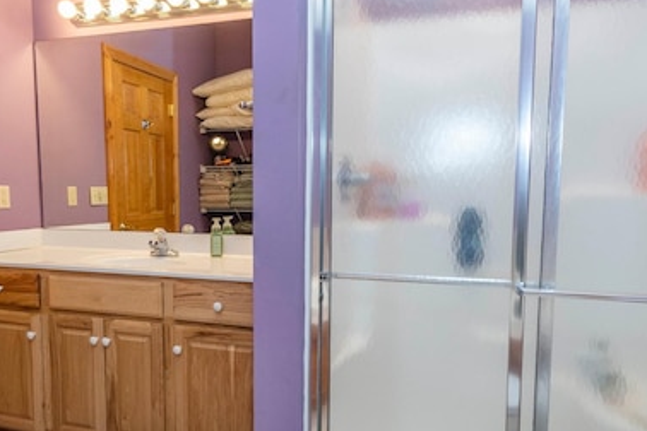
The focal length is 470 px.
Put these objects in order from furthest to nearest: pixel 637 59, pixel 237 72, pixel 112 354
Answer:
pixel 237 72 > pixel 112 354 > pixel 637 59

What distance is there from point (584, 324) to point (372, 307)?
538 millimetres

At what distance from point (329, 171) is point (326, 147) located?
68 millimetres

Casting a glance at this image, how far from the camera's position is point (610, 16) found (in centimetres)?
117

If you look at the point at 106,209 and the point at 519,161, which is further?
the point at 106,209

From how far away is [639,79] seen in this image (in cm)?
117

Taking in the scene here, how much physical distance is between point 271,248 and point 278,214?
0.10 m

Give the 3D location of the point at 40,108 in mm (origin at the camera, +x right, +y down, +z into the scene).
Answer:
(-1584, -595, 2560)

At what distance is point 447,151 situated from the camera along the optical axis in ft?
4.24

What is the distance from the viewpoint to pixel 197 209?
238 cm

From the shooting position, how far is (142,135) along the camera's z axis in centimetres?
242

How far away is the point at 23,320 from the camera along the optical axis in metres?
2.04

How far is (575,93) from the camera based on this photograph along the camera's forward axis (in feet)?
3.94

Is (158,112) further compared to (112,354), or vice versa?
(158,112)

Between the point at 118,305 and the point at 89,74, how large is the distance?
1325mm

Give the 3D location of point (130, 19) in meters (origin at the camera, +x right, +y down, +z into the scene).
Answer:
(-1.01, -1.02, 2.43)

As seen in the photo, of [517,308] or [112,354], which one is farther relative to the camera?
[112,354]

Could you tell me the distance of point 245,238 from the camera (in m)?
2.31

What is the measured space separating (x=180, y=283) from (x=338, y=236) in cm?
79

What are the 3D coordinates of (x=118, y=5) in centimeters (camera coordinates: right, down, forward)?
(-105, -107, 237)

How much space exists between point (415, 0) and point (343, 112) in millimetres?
342

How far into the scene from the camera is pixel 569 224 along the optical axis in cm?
123

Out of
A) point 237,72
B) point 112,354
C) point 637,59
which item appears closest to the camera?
point 637,59
